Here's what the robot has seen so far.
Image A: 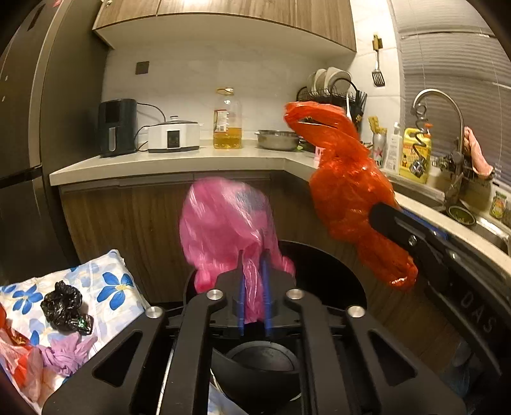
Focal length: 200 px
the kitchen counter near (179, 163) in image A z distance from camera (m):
0.633
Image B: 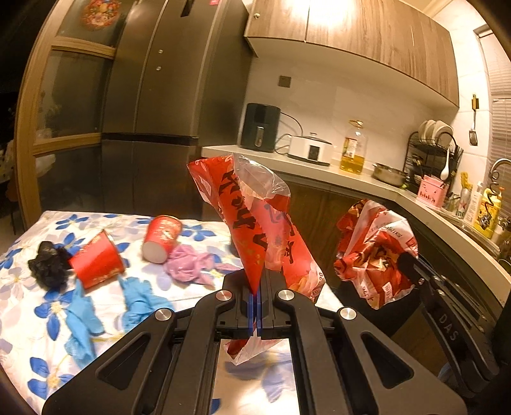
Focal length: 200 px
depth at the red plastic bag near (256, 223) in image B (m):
0.093
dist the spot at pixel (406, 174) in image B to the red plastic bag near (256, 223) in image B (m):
1.389
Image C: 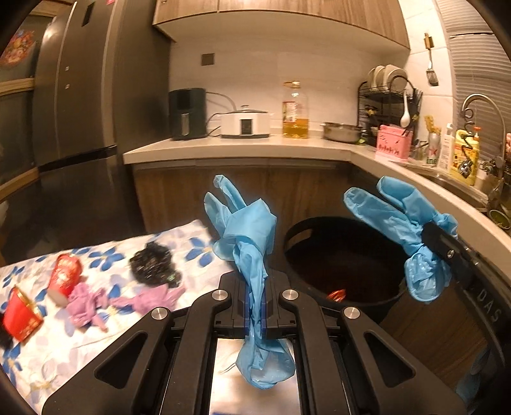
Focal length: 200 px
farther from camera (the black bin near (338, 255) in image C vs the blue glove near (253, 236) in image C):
black bin
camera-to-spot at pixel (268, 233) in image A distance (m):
0.123
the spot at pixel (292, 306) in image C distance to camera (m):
0.071
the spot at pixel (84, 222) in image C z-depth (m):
0.738
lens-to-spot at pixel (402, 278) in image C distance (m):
0.247
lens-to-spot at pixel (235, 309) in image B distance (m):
0.077
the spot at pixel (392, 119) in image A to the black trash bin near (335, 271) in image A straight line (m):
0.920
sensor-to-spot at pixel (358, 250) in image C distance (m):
0.370
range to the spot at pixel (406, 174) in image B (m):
1.013
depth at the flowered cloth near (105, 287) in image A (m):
0.266
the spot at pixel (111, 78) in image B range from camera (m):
0.764
